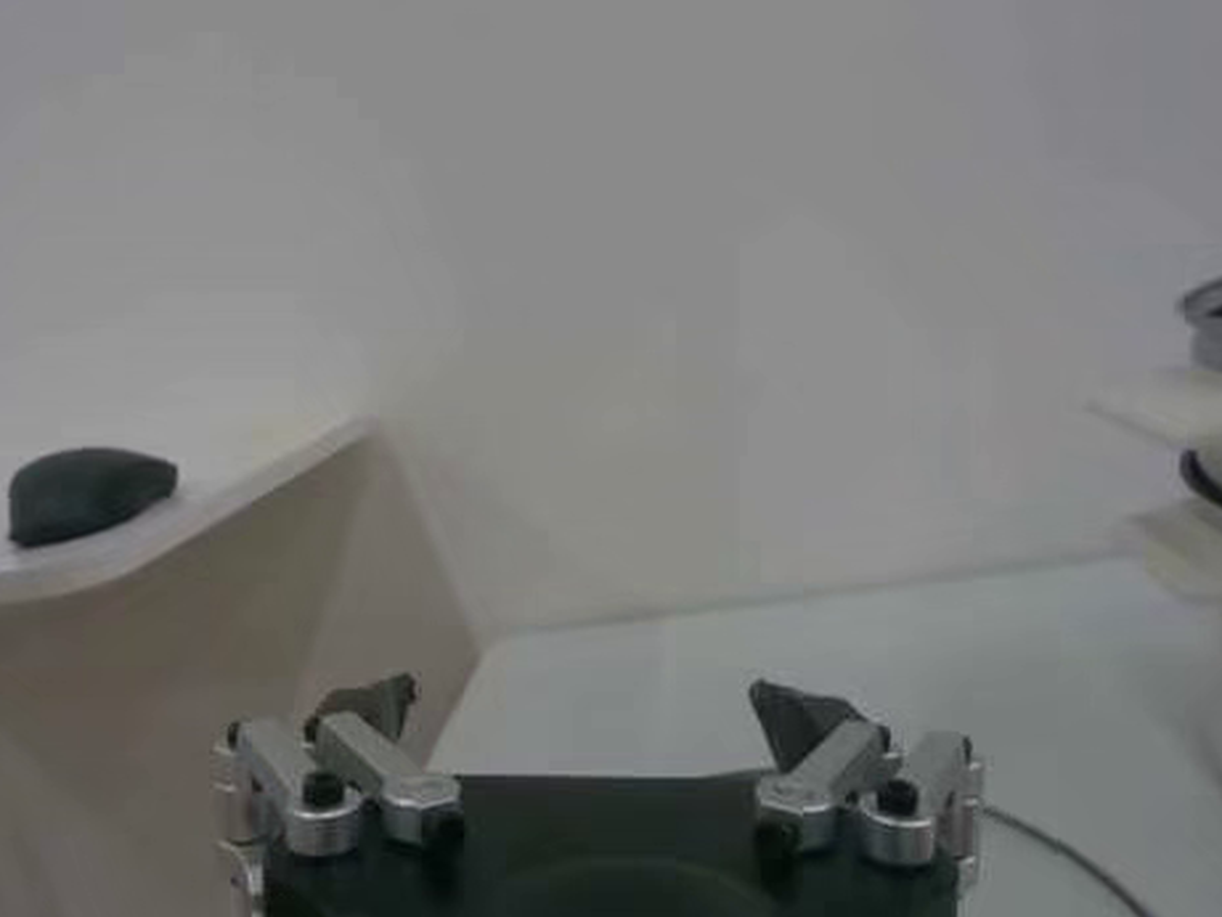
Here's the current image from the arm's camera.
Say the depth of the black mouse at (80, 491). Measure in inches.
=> 17.2 in.
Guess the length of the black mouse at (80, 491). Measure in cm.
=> 8.9 cm.
